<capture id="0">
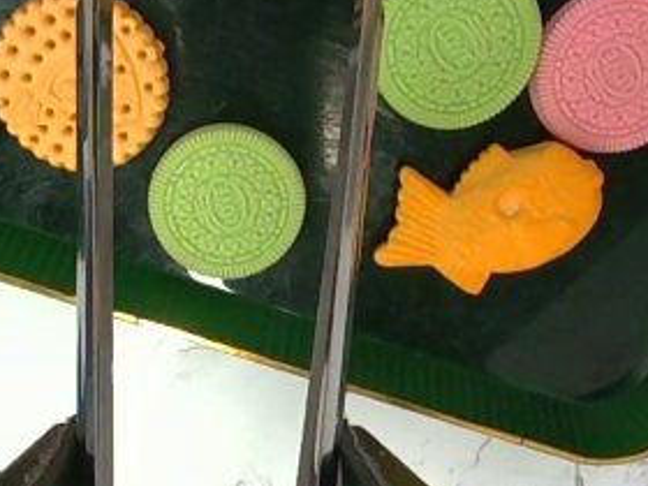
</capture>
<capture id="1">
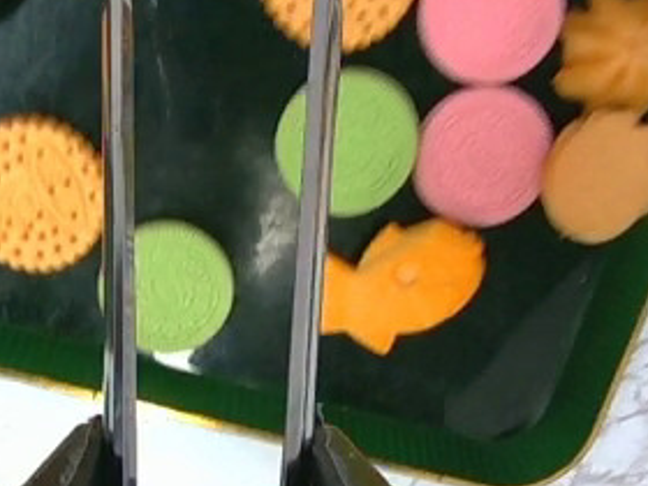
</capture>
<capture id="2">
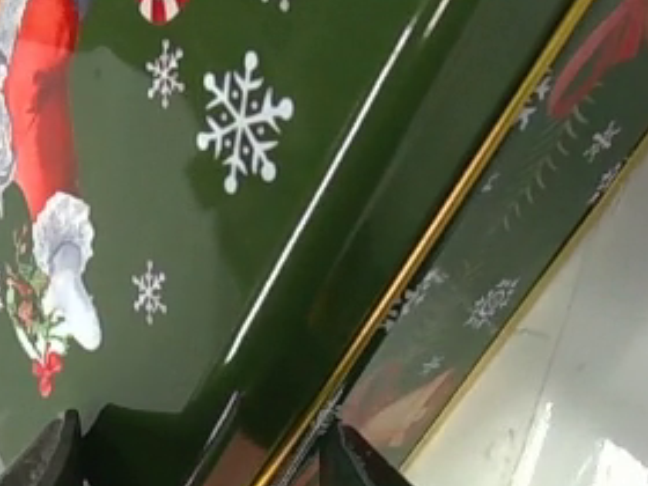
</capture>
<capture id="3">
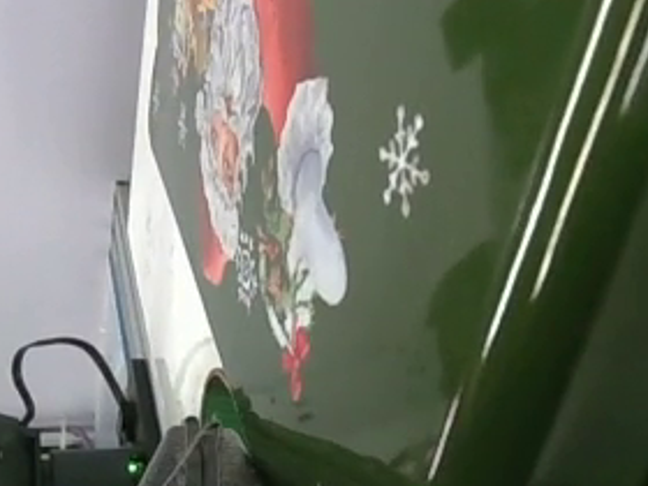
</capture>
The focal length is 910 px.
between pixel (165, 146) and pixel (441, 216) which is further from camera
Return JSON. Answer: {"answer": "pixel (165, 146)"}
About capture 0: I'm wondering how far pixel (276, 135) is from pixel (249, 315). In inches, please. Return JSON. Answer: {"answer_in": 2.1}
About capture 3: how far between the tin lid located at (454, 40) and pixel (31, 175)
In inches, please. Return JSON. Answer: {"answer_in": 28.9}
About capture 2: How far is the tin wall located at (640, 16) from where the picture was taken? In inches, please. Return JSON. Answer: {"answer_in": 4.4}
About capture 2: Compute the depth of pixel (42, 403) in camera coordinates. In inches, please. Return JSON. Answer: {"answer_in": 6.1}
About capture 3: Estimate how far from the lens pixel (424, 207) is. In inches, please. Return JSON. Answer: {"answer_in": 3.0}
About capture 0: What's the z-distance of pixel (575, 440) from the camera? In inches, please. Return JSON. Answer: {"answer_in": 11.0}
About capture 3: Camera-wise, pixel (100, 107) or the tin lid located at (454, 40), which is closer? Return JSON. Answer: {"answer": "tin lid located at (454, 40)"}
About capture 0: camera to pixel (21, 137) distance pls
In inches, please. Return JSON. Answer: {"answer_in": 9.5}
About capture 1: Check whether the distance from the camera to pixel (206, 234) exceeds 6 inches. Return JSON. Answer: {"answer": true}
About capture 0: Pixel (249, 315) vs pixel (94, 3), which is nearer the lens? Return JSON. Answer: {"answer": "pixel (94, 3)"}
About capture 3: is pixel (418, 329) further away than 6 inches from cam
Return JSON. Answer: {"answer": false}
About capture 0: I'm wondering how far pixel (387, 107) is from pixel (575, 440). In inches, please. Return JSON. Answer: {"answer_in": 4.5}
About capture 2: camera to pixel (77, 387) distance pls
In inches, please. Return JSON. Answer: {"answer_in": 5.7}
